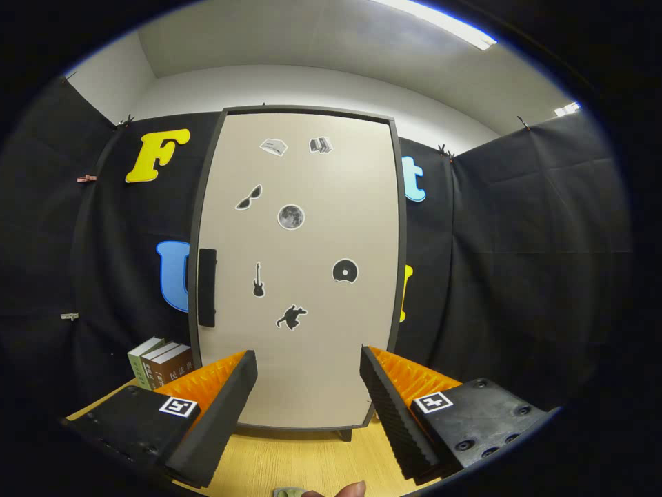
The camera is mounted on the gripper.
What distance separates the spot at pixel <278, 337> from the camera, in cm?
34.1 centimetres or so.

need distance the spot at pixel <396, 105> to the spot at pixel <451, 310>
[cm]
Estimated: 144.9 centimetres.

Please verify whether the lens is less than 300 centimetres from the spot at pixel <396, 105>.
Yes.

